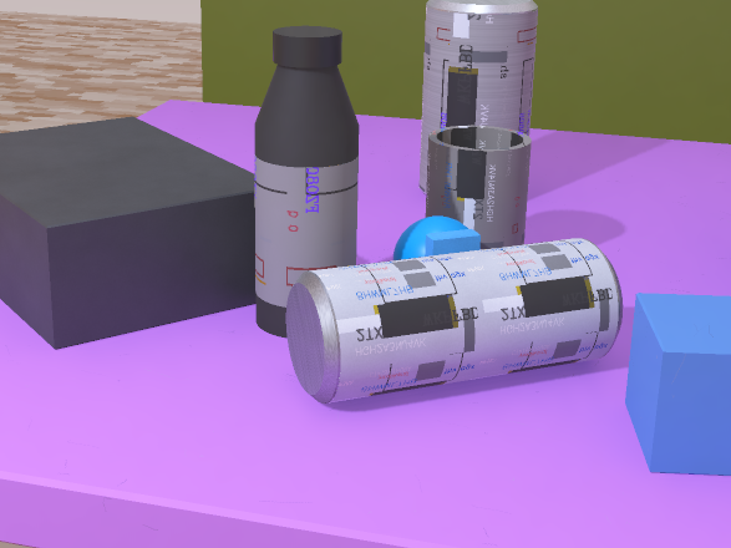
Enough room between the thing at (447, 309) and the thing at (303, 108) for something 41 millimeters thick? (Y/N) N
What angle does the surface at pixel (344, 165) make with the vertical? about 1°
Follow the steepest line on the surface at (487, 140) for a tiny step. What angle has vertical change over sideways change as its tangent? about 90°
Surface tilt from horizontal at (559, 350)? about 66°
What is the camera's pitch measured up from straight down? about 69°
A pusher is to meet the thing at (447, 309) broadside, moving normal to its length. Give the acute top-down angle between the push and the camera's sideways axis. about 67°
